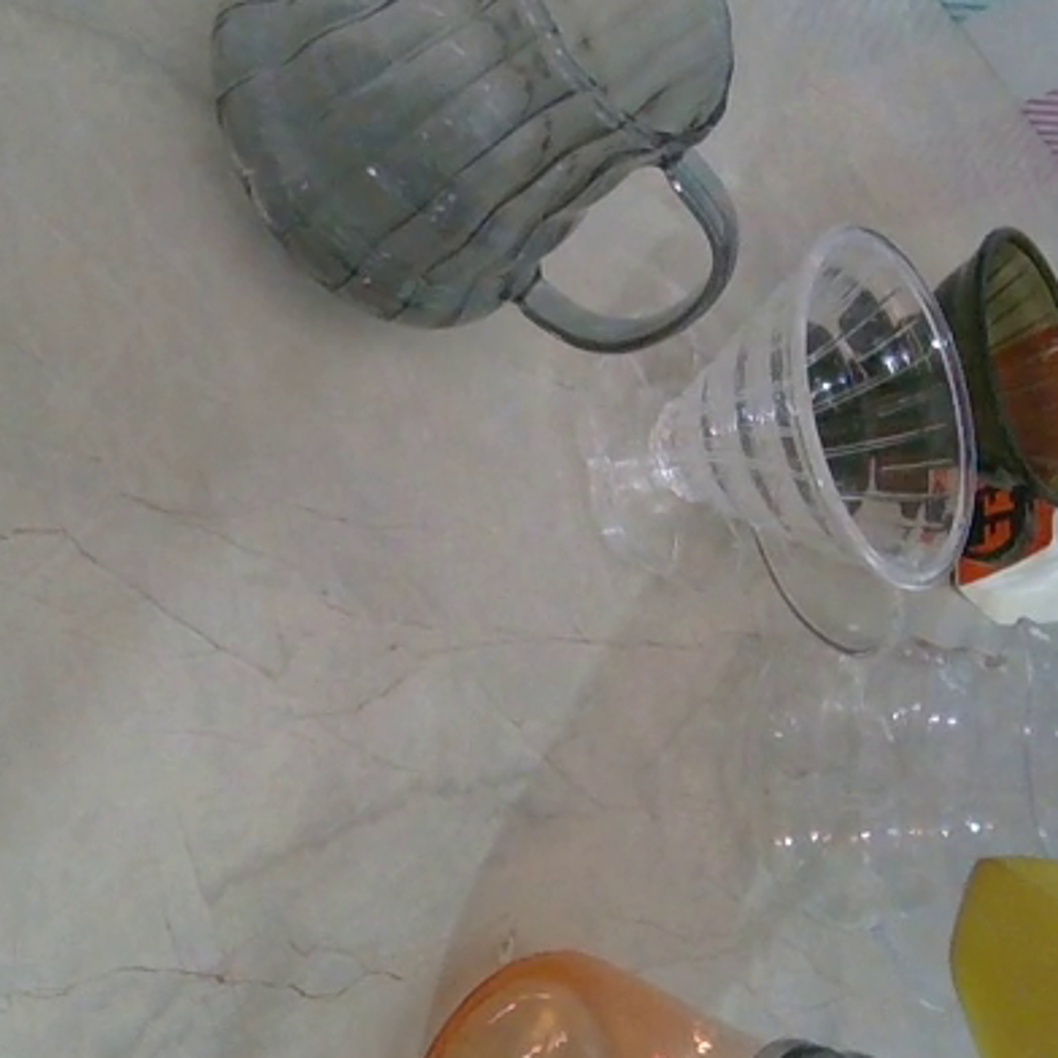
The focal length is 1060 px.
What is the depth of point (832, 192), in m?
0.483
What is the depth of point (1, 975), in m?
0.201
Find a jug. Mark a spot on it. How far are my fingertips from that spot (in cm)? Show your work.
Where the fingertips would meet: at (427, 917), depth: about 9.3 cm
Jug: at (454, 55), depth: about 21.8 cm
Forward = object depth - fingertip depth = 21.8 - 9.3 = 12.5 cm
Right of the fingertips: about 0.7 cm
Down from the fingertips: about -13.0 cm
Total distance = sqrt(forward^2 + right^2 + down^2) = sqrt(12.5^2 + 0.7^2 + (-13.0)^2) = 18.0 cm
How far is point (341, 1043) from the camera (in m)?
0.247
